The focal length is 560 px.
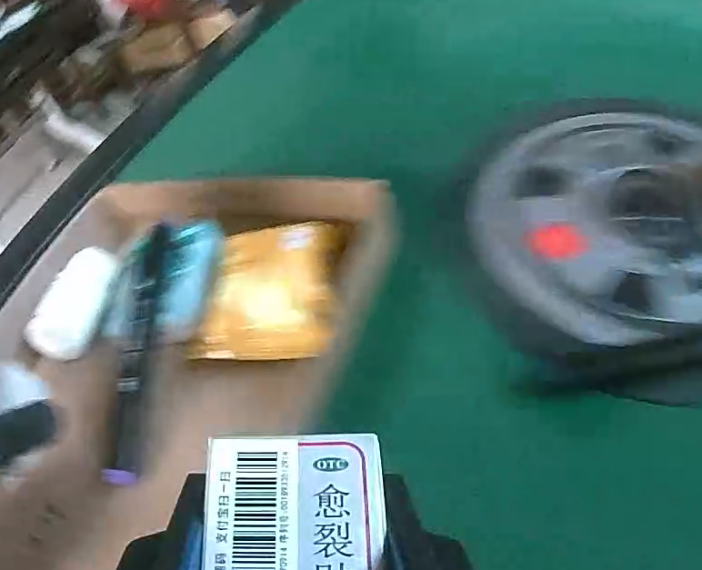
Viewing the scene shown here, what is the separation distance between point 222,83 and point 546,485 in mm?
435

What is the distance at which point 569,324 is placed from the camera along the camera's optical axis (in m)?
0.226

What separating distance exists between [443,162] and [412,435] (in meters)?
0.172

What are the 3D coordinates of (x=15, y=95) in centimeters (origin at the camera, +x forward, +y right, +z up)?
(135.1, -93.8, 58.3)

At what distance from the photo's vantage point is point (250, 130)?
403mm

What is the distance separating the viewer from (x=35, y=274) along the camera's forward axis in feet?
0.955

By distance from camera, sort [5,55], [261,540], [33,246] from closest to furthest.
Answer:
[261,540], [33,246], [5,55]

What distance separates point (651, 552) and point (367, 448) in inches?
4.87

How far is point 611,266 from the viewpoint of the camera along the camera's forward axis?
24.0 centimetres

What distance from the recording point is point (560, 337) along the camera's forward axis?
22.3cm

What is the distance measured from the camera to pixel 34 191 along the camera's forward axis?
203.6 cm

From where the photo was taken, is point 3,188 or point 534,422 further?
point 3,188

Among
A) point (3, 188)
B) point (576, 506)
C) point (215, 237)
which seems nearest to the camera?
point (576, 506)

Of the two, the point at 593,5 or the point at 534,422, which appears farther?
the point at 593,5

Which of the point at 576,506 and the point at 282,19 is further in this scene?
the point at 282,19

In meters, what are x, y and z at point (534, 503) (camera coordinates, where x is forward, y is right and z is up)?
(0.180, 0.066, -0.074)

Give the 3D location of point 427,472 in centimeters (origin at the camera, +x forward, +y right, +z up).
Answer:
(19.8, 2.9, -6.8)

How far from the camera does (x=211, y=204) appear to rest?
0.995 ft

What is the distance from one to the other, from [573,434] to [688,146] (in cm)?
20.3

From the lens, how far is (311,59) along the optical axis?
1.533ft

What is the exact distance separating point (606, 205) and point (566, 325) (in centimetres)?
8.1

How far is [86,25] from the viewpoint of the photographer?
4.954 feet

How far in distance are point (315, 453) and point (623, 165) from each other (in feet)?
0.845
